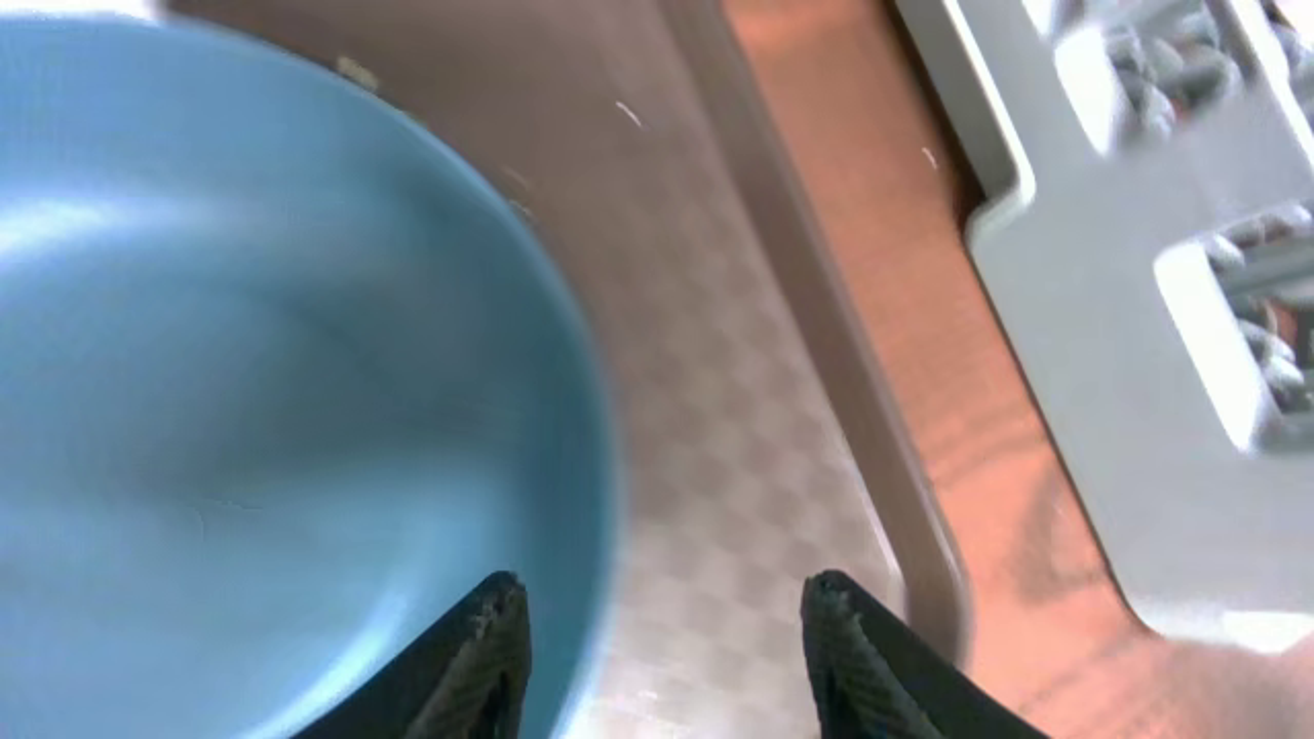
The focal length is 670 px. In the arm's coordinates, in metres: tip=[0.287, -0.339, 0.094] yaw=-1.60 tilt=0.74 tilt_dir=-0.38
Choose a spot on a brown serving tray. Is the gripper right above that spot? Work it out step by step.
Brown serving tray: pixel (586, 93)
Going straight down, the gripper lands at: (553, 566)
Error right in the image ≈ 0.003 m
Error up in the image ≈ 0.146 m
Image right, in the arm's axes = (cos(yaw), sin(yaw)) = (cos(-1.60), sin(-1.60)) = (-0.029, -1.000)
Image up, in the arm's axes = (-sin(yaw), cos(yaw)) = (1.000, -0.029)
Move = error right × image right + error up × image up = 0.003 × (-0.029, -1.000) + 0.146 × (1.000, -0.029) = (0.146, -0.007) m
Target = tip + move = (0.287, -0.339) + (0.146, -0.007) = (0.433, -0.346) m
Length of the move = √(0.146² + (-0.007)²) = 0.146 m
Lined up (within 0.02 m)? 0.146 ≥ 0.02, so no
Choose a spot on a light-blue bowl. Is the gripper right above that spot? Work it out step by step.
Light-blue bowl: pixel (308, 432)
Going straight down, the gripper lands at: (553, 566)
Error right in the image ≈ -0.065 m
Error up in the image ≈ 0.033 m
Image right, in the arm's axes = (cos(yaw), sin(yaw)) = (cos(-1.60), sin(-1.60)) = (-0.029, -1.000)
Image up, in the arm's axes = (-sin(yaw), cos(yaw)) = (1.000, -0.029)
Move = error right × image right + error up × image up = -0.065 × (-0.029, -1.000) + 0.033 × (1.000, -0.029) = (0.035, 0.064) m
Target = tip + move = (0.287, -0.339) + (0.035, 0.064) = (0.322, -0.275) m
Length of the move = √(0.035² + 0.064²) = 0.073 m
Lined up (within 0.02 m)? 0.073 ≥ 0.02, so no
